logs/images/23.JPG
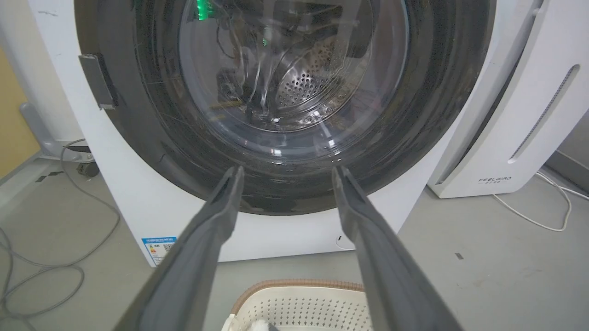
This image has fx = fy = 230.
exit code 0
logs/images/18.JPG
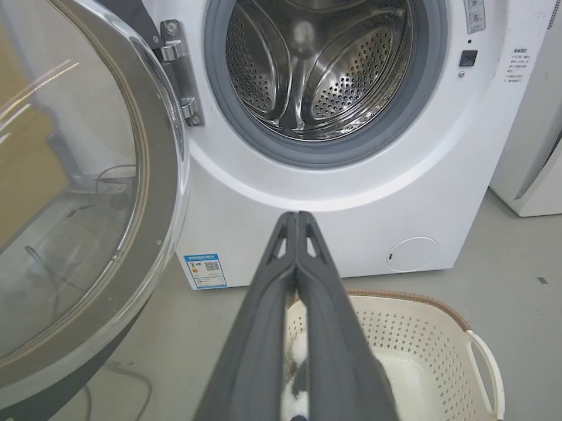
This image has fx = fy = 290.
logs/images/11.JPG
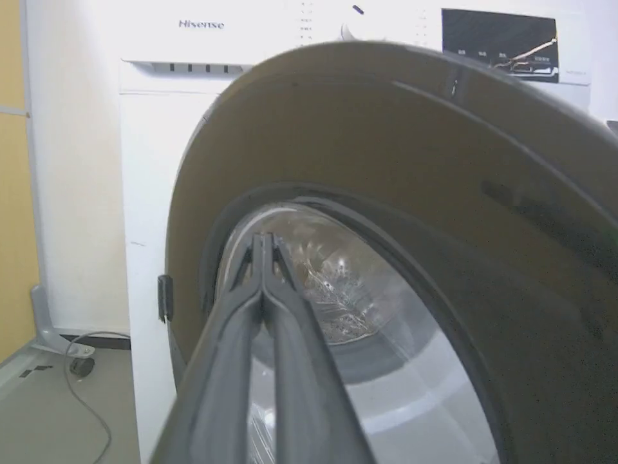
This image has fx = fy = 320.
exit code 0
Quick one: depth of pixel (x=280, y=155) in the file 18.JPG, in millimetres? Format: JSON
{"result_mm": 484}
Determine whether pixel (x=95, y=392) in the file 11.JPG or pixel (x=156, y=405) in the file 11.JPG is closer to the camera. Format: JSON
{"result": "pixel (x=156, y=405) in the file 11.JPG"}
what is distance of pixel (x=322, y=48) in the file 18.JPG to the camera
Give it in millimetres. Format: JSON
{"result_mm": 694}
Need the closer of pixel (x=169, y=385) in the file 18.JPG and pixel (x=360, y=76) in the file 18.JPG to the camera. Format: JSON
{"result": "pixel (x=169, y=385) in the file 18.JPG"}
